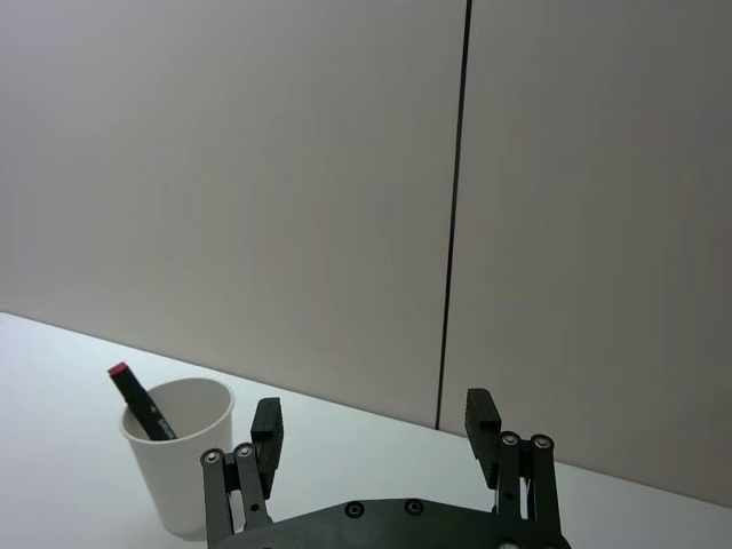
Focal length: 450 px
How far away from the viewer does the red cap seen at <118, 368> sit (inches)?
The camera is 14.2 inches from the red cap seen at <118, 368>.
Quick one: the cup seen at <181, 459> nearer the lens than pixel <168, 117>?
Yes.
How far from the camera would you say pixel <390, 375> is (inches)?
20.1 inches or so.
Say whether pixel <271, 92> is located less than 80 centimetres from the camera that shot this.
Yes.
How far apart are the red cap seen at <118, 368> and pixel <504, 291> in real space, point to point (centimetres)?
Somewhere around 34.0 centimetres.
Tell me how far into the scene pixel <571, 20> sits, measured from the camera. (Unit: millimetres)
326 millimetres or so.
